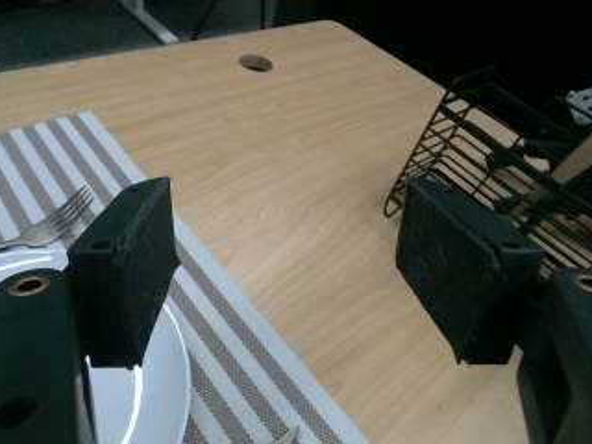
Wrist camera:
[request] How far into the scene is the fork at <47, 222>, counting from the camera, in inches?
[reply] about 12.0 in
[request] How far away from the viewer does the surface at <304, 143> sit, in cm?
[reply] about 46.7 cm
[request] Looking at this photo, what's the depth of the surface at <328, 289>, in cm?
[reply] about 33.7 cm
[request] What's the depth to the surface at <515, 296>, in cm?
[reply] about 7.8 cm
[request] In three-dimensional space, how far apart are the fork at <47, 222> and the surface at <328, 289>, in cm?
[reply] about 23.4 cm
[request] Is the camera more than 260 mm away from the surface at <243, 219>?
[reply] yep
